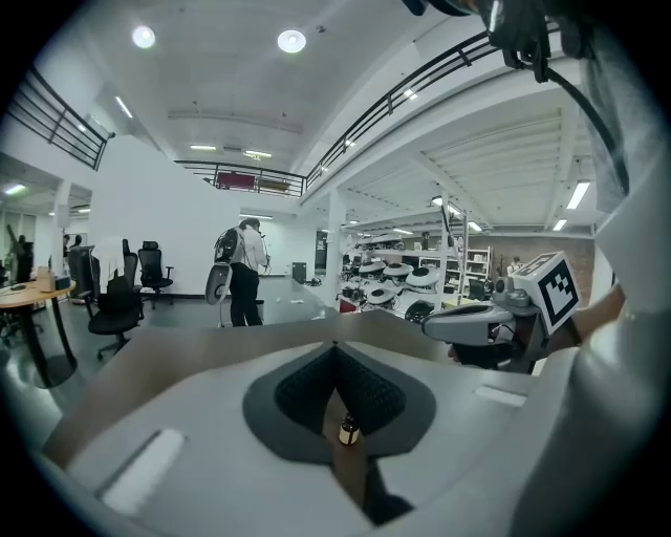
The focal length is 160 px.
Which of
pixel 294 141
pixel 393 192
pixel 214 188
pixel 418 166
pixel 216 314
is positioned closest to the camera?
pixel 418 166

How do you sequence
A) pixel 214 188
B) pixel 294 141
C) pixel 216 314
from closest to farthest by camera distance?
1. pixel 216 314
2. pixel 214 188
3. pixel 294 141

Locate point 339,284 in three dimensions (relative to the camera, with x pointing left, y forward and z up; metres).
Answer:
(-0.094, 2.921, -0.345)

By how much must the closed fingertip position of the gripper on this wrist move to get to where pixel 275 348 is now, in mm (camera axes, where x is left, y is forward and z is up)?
(199, 352, -215)

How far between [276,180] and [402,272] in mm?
4845

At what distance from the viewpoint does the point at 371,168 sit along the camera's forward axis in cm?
204.2

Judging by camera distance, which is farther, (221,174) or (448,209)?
(221,174)

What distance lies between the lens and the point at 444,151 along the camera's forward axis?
5.352ft

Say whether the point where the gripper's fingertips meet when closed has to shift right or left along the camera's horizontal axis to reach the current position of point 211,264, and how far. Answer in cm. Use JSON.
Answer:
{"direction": "left", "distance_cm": 251.0}

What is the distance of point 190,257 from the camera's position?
8.238 feet

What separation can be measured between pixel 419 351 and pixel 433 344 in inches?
3.79

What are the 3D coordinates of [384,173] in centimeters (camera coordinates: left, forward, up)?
(-90.7, 255.6, 168.0)

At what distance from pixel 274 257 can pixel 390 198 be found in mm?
4288

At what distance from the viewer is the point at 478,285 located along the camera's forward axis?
3.015 m

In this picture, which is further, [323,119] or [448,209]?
[323,119]

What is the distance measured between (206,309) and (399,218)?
10.724 ft

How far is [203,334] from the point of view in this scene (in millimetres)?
458

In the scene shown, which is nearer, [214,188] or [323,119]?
[214,188]

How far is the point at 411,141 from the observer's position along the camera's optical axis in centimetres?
132.8

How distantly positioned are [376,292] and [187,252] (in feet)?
11.759

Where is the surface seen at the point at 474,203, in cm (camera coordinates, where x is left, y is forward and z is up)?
(-343.2, 297.3, 152.6)

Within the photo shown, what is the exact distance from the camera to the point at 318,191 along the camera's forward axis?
3.593 m

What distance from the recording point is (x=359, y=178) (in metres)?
2.439

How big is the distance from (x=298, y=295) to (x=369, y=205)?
288.8 cm

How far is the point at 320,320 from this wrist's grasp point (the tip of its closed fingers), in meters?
0.652

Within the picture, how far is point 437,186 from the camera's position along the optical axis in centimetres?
263.5

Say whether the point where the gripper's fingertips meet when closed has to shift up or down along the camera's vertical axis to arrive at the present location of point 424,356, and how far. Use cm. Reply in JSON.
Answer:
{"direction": "down", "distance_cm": 25.2}
